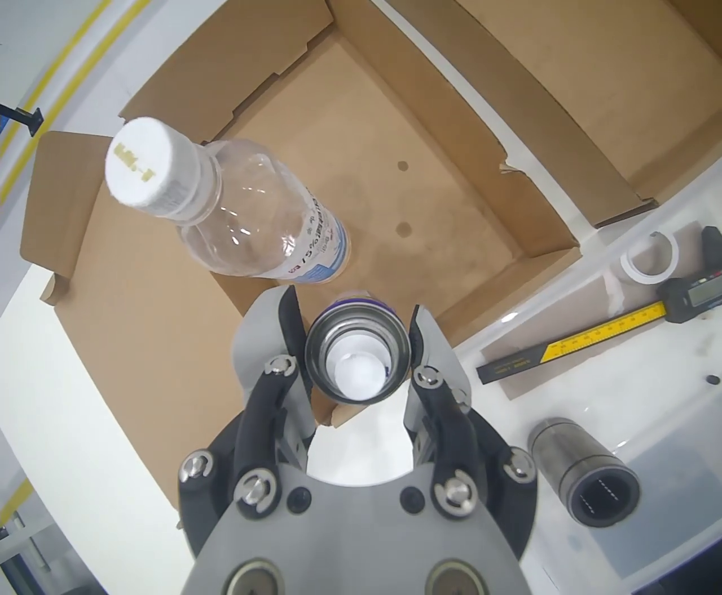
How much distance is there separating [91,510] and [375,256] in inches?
21.05

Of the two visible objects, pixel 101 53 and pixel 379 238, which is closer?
pixel 379 238

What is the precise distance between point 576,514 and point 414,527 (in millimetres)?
201

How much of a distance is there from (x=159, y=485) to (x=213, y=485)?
362 millimetres

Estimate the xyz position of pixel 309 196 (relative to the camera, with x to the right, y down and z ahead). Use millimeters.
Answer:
(-26, -64, 153)

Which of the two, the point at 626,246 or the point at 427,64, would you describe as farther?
the point at 427,64

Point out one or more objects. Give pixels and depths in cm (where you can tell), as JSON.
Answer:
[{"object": "clear bottle", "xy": [249, 220]}, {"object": "steel cylinder bearing", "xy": [582, 472], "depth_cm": 16.8}, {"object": "yellow-and-black caliper", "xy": [592, 332], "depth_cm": 21.4}, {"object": "metal spray can", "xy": [356, 360], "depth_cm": 10.2}, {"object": "white ring", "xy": [648, 260]}]

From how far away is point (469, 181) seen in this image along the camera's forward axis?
231mm

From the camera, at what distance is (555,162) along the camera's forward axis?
0.670ft

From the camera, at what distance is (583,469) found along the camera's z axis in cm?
16.9

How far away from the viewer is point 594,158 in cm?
16.5

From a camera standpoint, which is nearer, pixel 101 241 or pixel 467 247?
pixel 467 247

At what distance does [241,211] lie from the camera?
0.378 ft

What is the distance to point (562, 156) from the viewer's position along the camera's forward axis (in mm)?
193

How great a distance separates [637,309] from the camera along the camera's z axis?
208 millimetres

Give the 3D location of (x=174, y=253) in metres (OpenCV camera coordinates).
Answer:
(-0.155, -0.047, 0.224)

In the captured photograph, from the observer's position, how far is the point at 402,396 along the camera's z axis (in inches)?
10.13

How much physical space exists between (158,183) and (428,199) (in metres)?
0.21
